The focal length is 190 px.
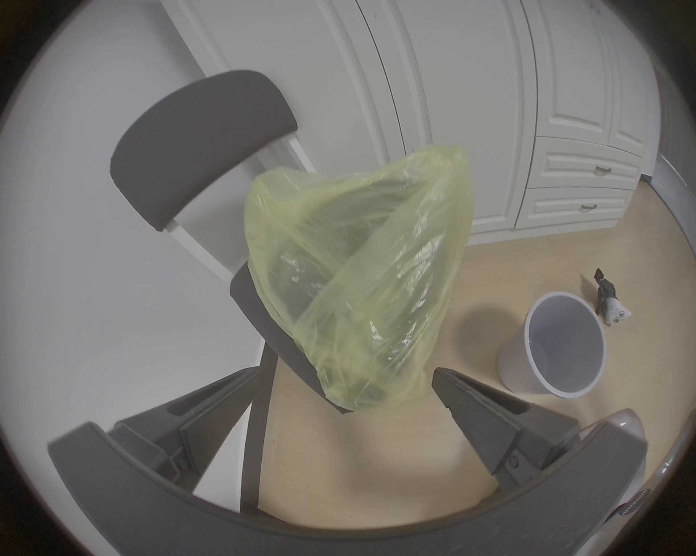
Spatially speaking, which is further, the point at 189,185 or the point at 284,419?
the point at 284,419

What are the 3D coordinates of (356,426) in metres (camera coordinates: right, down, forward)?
(0.025, 0.453, 0.482)

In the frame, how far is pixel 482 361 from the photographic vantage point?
0.461 m

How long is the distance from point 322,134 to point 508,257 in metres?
0.787

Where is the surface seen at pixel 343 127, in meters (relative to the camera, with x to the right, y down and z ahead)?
(-0.011, -0.376, 0.392)

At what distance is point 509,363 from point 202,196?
0.993 meters

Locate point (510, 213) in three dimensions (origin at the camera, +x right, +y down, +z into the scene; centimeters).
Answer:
(59.1, -23.6, 52.6)

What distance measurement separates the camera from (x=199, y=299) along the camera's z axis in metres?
0.467

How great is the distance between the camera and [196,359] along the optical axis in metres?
0.423

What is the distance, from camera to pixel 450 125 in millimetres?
350

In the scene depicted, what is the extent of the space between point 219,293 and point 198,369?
24.4 cm

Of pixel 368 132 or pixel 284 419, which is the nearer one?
pixel 368 132

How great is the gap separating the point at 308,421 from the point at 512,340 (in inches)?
26.05

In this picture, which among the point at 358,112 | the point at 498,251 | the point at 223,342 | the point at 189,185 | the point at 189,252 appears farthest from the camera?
the point at 498,251

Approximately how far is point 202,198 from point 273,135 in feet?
1.121

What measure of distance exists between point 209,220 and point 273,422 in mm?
746

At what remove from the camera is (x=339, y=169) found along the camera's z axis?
487mm

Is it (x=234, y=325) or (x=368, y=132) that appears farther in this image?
(x=234, y=325)

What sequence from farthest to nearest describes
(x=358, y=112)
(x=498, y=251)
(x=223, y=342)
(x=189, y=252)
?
(x=498, y=251)
(x=223, y=342)
(x=358, y=112)
(x=189, y=252)

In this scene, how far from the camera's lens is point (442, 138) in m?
0.383

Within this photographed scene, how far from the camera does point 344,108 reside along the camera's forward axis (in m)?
0.350

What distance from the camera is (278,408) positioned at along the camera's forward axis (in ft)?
1.935

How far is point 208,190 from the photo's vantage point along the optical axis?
49.7cm
